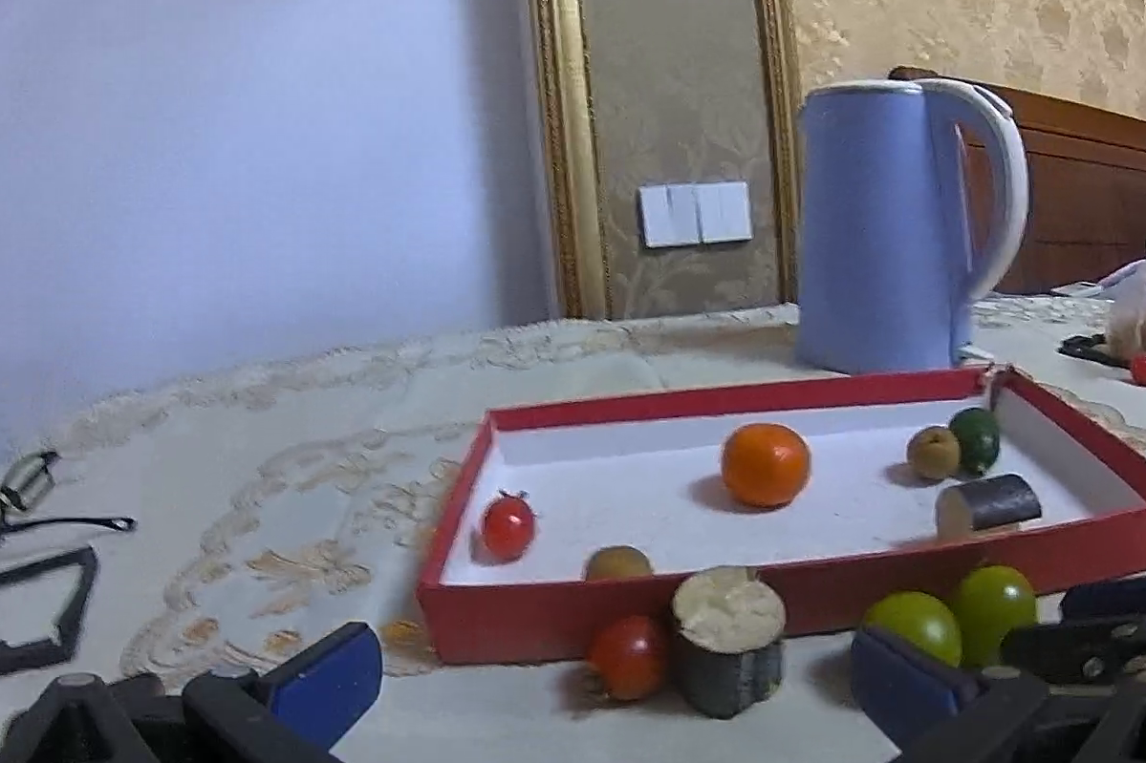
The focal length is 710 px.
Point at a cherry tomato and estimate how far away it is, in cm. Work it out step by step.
Location: (506, 530)
Opposite edges: (499, 559), (516, 494)
Size in the image = √((516 - 499)² + (559 - 494)²) = 67 px
True size ≈ 2.9 cm
Depth = focal length × true size / size in the image = 710 × 2.9 / 67 = 30.7 cm
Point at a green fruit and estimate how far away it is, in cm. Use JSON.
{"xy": [915, 617], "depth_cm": 20.0}
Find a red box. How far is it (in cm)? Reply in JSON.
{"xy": [613, 470], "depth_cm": 39.0}
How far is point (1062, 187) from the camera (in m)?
1.16
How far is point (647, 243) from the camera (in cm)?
101.1
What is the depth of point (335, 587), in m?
0.30
